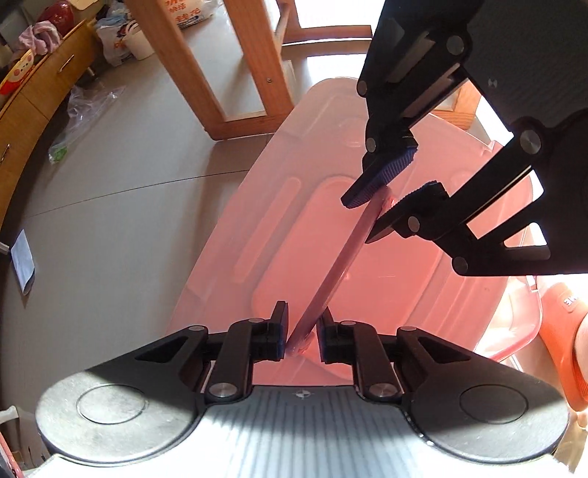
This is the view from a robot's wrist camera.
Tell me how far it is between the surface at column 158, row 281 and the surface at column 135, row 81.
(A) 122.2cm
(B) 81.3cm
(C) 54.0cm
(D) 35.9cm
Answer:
B
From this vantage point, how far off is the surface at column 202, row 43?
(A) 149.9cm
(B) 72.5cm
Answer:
B
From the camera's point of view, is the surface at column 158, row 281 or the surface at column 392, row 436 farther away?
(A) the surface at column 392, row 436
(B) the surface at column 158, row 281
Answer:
B
